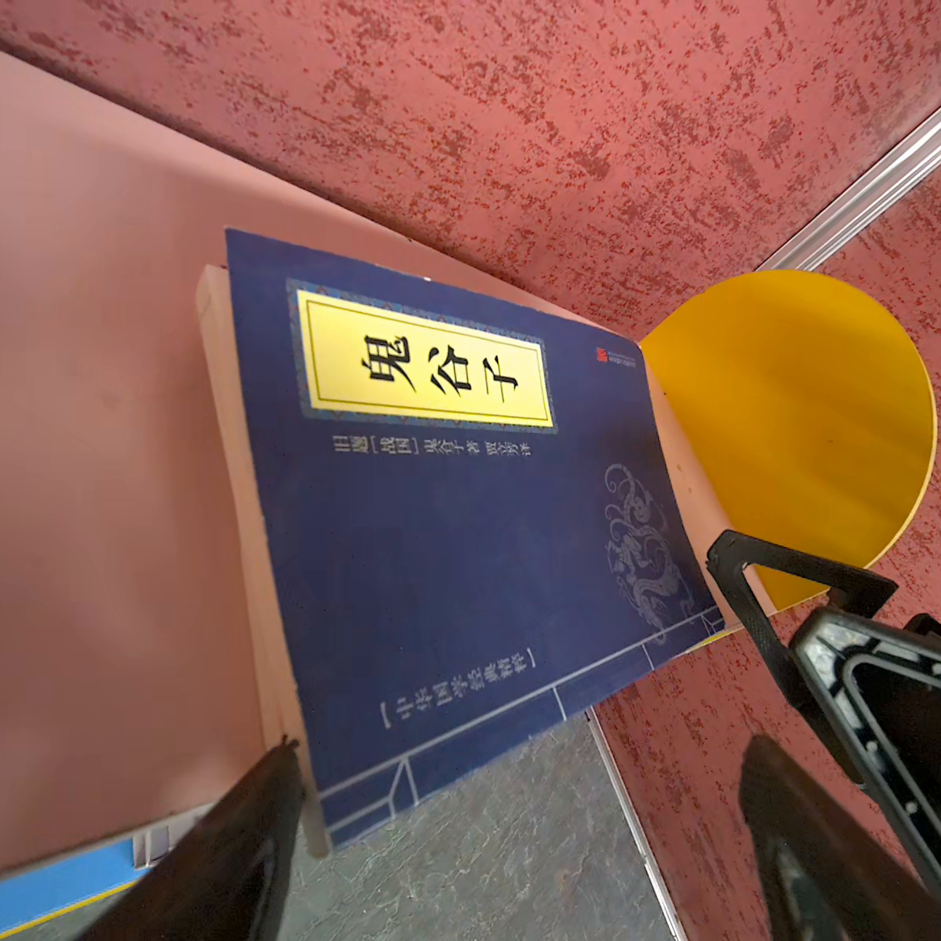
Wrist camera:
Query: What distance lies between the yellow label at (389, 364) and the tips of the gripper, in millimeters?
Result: Approx. 101mm.
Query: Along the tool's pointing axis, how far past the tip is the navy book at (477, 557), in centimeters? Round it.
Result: Approx. 6cm.
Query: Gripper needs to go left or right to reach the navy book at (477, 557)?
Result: Left.
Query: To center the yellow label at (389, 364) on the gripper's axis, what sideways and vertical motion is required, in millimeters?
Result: 37mm to the left, then 45mm up.
